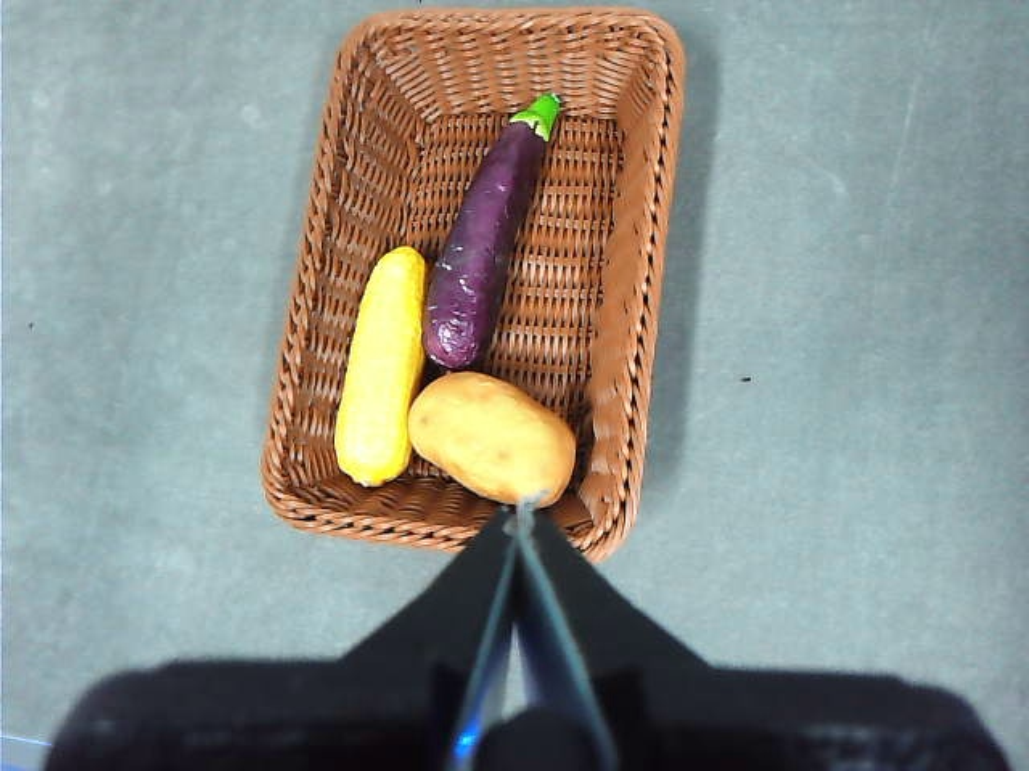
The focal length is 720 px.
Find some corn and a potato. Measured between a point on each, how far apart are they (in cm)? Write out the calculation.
Corn: at (381, 368), depth ≈ 37.9 cm
Potato: at (492, 439), depth ≈ 34.6 cm
Gap across the image ≈ 6.9 cm
Depth gap = 37.9 - 34.6 = 3.3 cm
Straight-line distance = sqrt(gap across the image^2 + depth gap^2) = sqrt(6.9^2 + 3.3^2) = 7.6 cm
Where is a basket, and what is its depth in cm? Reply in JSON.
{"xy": [640, 368], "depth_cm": 35.0}
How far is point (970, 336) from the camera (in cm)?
38.8
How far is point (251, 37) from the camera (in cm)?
48.9
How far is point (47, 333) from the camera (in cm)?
47.1
